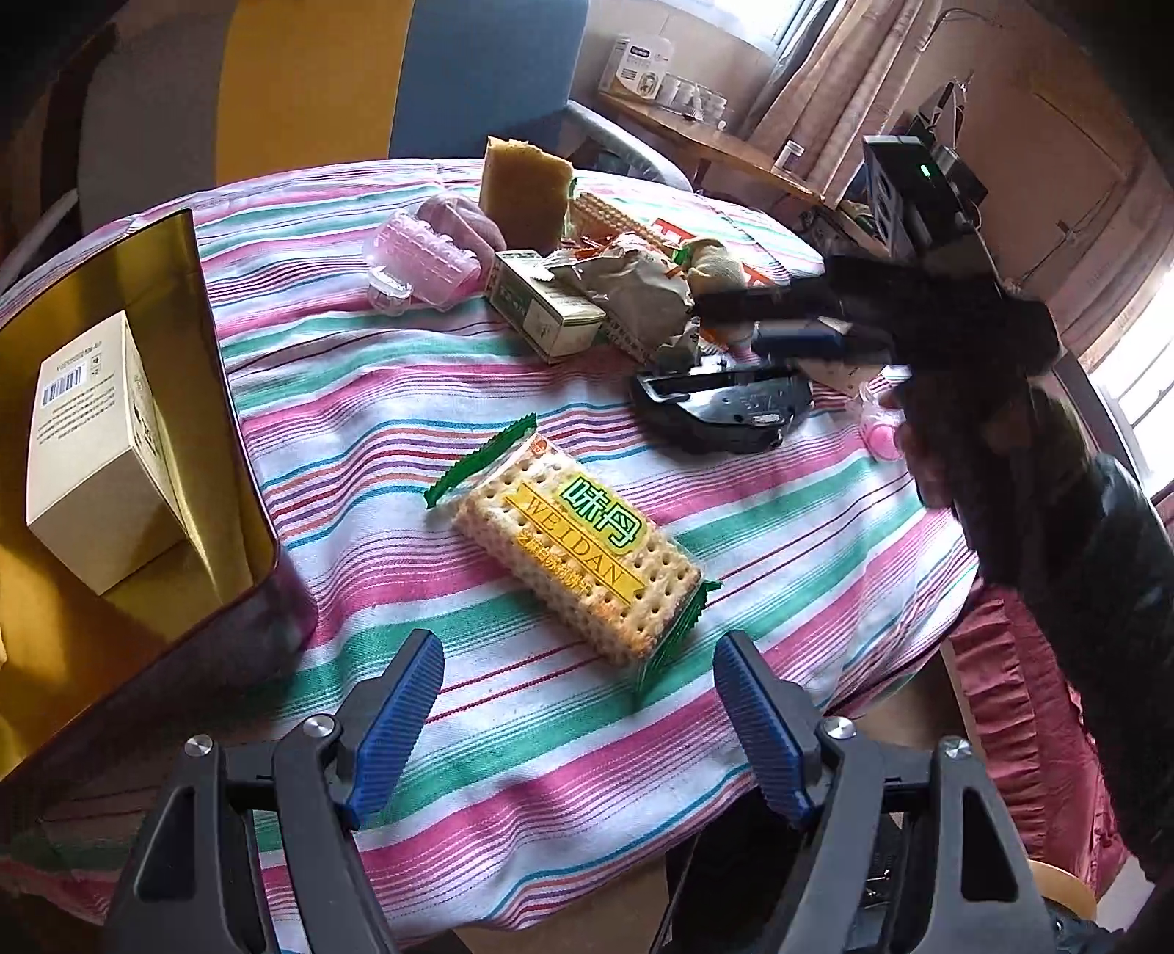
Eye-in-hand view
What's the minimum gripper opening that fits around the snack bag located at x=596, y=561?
4.9 cm.
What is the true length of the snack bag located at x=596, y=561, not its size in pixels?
10.6 cm.
